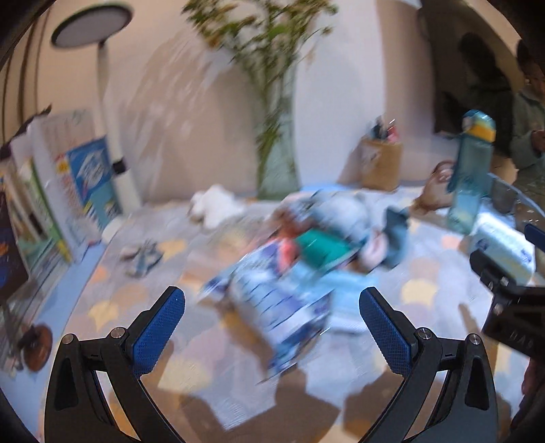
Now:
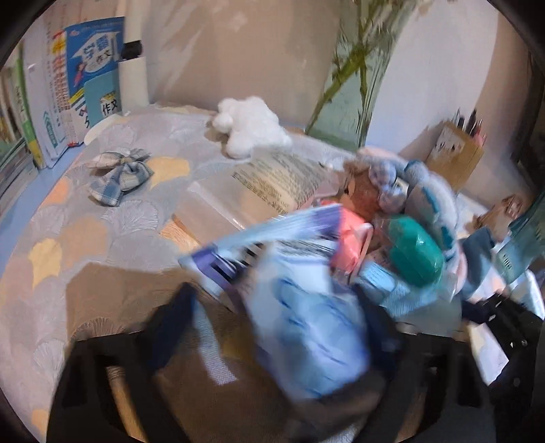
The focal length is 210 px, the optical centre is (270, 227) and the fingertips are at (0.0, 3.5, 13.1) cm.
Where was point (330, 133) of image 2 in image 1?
[273, 191]
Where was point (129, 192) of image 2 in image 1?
[152, 266]
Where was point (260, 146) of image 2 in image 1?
[225, 219]
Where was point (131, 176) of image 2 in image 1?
[151, 256]
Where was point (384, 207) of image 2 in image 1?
[298, 230]
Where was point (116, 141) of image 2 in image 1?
[131, 237]
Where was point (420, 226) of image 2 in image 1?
[317, 233]
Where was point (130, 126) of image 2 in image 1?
[137, 225]
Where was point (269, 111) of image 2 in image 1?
[225, 193]
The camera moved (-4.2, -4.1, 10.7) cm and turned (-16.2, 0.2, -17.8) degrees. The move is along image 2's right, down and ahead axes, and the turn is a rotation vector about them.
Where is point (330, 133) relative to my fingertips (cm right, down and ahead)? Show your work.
Same point in image 1: (273, 191)
Lens distortion: too large to triangulate
Estimated depth ~ 26.8 cm
Right of the camera ~ 8.5 cm
Down from the camera ~ -13.4 cm
From the fingertips = (right, down, depth) - fingertips = (8.5, -13.4, 26.8) - (0.0, 3.5, 13.1) = (8.5, -16.9, 13.7) cm
Between the fingers? no
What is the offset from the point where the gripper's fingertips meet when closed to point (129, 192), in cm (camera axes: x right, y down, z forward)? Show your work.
Same point in image 1: (152, 266)
Lens distortion: too large to triangulate
Estimated depth ~ 15.4 cm
Right of the camera ~ -12.5 cm
Down from the camera ~ -3.2 cm
From the fingertips = (right, down, depth) - fingertips = (-12.5, -3.2, 15.4) - (0.0, 3.5, 13.1) = (-12.5, -6.7, 2.3) cm
Between the fingers? no
